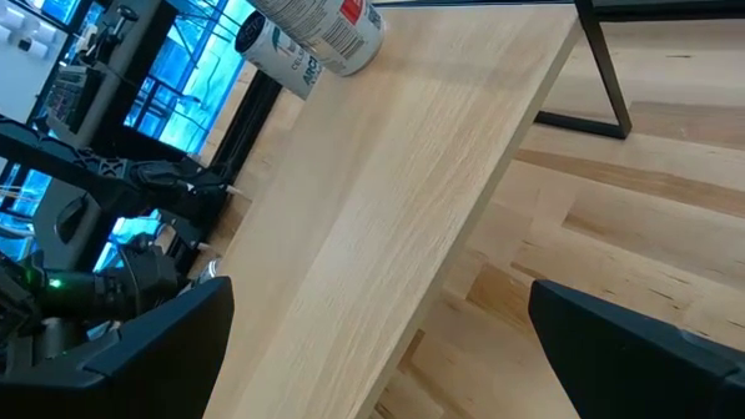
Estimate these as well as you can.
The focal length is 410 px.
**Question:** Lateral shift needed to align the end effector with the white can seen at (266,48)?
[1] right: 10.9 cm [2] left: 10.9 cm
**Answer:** 2

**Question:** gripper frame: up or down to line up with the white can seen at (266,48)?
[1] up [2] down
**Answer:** 1

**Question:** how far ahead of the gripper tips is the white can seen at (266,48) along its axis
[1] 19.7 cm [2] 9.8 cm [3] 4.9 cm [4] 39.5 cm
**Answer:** 4

